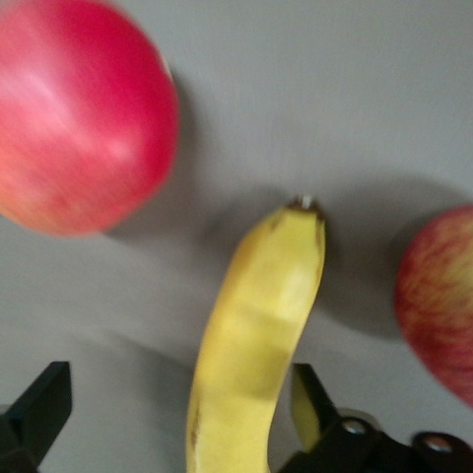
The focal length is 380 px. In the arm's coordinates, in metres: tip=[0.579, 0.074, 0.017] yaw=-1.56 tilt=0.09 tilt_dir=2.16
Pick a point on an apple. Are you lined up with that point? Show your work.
Apple: pixel (456, 275)
Spot straight below the gripper: (188, 359)
Offset right in the picture: about 0.096 m
Offset up in the picture: about 0.055 m
Picture right, in the arm's axes = (cos(yaw), sin(yaw)) = (cos(-1.56), sin(-1.56)) = (0.011, -1.000)
Picture up, in the arm's axes = (-sin(yaw), cos(yaw)) = (1.000, 0.011)
Move = offset right * picture right + offset up * picture up = 0.096 * (0.011, -1.000) + 0.055 * (1.000, 0.011) = (0.056, -0.095) m
Target = tip + move = (0.579, 0.074) + (0.056, -0.095) = (0.635, -0.021) m
Distance to move = sqrt(0.056^2 + (-0.095)^2) = 0.110 m
Lined up (within 0.02 m)? 0.110 >= 0.02, so no
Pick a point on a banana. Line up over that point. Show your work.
Banana: pixel (266, 296)
Spot straight below the gripper: (188, 359)
Offset right in the picture: about 0.035 m
Offset up in the picture: about 0.044 m
Picture right, in the arm's axes = (cos(yaw), sin(yaw)) = (cos(-1.56), sin(-1.56)) = (0.011, -1.000)
Picture up, in the arm's axes = (-sin(yaw), cos(yaw)) = (1.000, 0.011)
Move = offset right * picture right + offset up * picture up = 0.035 * (0.011, -1.000) + 0.044 * (1.000, 0.011) = (0.044, -0.035) m
Target = tip + move = (0.579, 0.074) + (0.044, -0.035) = (0.623, 0.039) m
Distance to move = sqrt(0.044^2 + (-0.035)^2) = 0.056 m
Already lined up (within 0.02 m)? 0.056 >= 0.02, so no
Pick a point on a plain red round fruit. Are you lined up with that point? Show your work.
Plain red round fruit: pixel (54, 98)
Spot straight below the gripper: (188, 359)
Offset right in the picture: about -0.024 m
Offset up in the picture: about 0.109 m
Picture right, in the arm's axes = (cos(yaw), sin(yaw)) = (cos(-1.56), sin(-1.56)) = (0.011, -1.000)
Picture up, in the arm's axes = (-sin(yaw), cos(yaw)) = (1.000, 0.011)
Move = offset right * picture right + offset up * picture up = -0.024 * (0.011, -1.000) + 0.109 * (1.000, 0.011) = (0.109, 0.025) m
Target = tip + move = (0.579, 0.074) + (0.109, 0.025) = (0.688, 0.099) m
Distance to move = sqrt(0.109^2 + 0.025^2) = 0.112 m
Lined up (within 0.02 m)? 0.112 >= 0.02, so no
